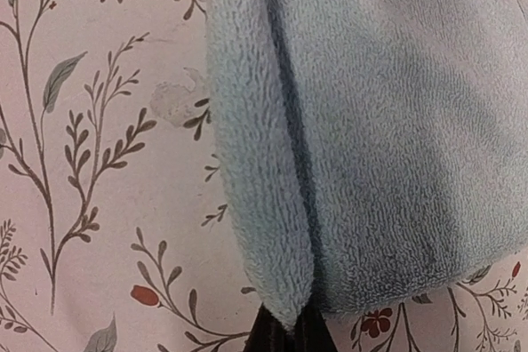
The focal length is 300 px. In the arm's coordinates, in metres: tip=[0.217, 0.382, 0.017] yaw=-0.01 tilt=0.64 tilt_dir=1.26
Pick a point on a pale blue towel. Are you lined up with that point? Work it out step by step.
Pale blue towel: pixel (389, 101)
Where the gripper would land if lowered straight down: (284, 294)
Gap right in the image ≈ 0.043 m
Gap up in the image ≈ 0.072 m
Image right, in the arm's axes = (cos(yaw), sin(yaw)) = (cos(-0.01), sin(-0.01)) = (1.000, -0.010)
Image up, in the arm's axes = (-sin(yaw), cos(yaw)) = (0.010, 1.000)
Move = gap right × image right + gap up × image up = 0.043 × (1.000, -0.010) + 0.072 × (0.010, 1.000) = (0.044, 0.072) m
New position = tip + move = (0.217, 0.382) + (0.044, 0.072) = (0.261, 0.454) m
Length of the move = √(0.044² + 0.072²) = 0.084 m
Lined up (within 0.02 m)? 0.084 ≥ 0.02, so no
